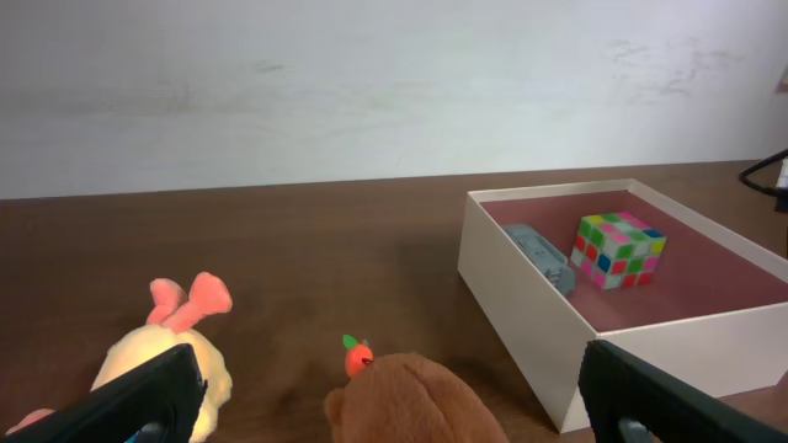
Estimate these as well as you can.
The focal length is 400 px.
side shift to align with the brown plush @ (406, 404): right by 0.006m
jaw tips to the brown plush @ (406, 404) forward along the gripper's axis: 0.060m
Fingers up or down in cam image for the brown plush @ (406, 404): down
